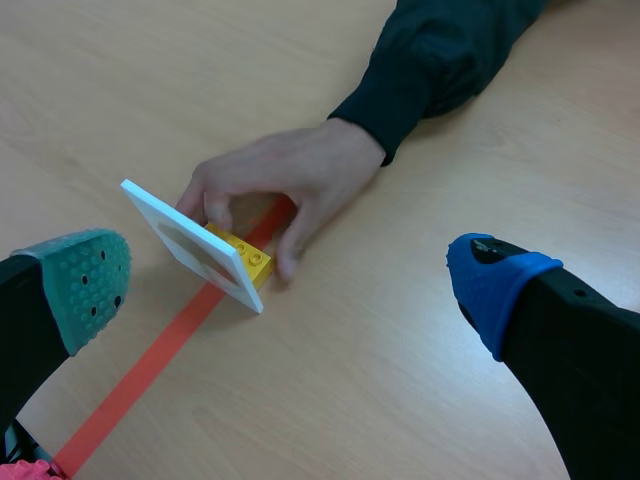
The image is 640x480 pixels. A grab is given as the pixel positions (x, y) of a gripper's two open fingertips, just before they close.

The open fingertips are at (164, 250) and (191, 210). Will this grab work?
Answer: Yes

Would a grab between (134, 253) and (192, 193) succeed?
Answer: Yes

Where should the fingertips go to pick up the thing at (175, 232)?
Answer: [[160, 266], [207, 206]]

